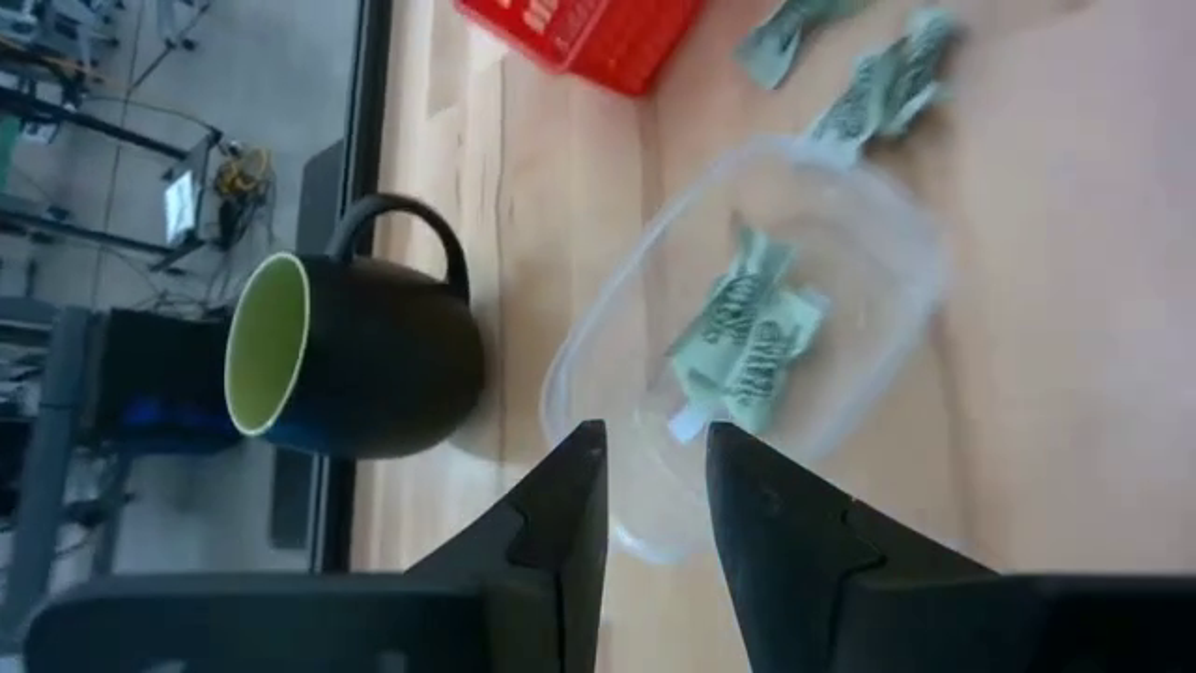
Which side should I shove the mug from, right or left, so it slides out of the frame across the more distant side edge?
=> left
Suppose a sheet of paper hides the photo's right half. Would most of the mug be hidden?
=> no
